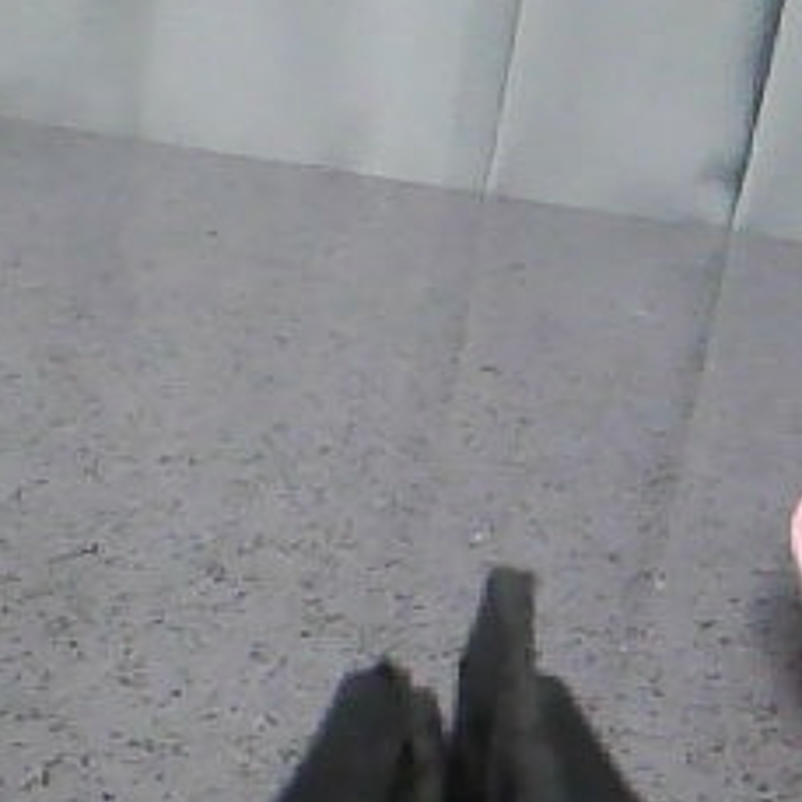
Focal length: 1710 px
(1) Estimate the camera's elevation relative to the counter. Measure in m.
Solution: 0.166 metres
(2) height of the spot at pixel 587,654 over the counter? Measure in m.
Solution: 0.000 metres
